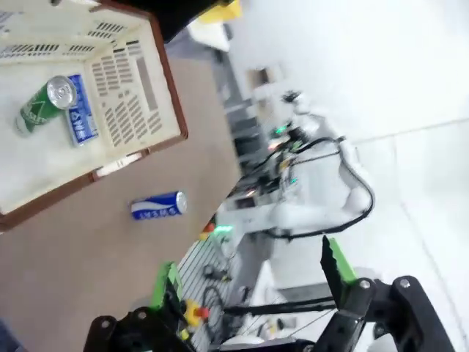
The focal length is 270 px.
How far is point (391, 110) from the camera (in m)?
3.46
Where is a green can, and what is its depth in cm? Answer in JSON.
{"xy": [43, 104], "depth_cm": 28.0}
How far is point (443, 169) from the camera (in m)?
3.49
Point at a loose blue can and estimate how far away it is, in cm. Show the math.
Position in the image: (157, 205)
Edges: (156, 195), (160, 217)
Span in pixels = √((160 − 156)² + (217 − 195)²) = 22 px
True span ≈ 4.9 cm
Distance from the camera = focal length × true span ÷ span in pixels = 270 × 4.9 ÷ 22 = 60.1 cm
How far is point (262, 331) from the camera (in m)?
1.26
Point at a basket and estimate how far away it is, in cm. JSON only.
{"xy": [135, 88], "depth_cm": 47.4}
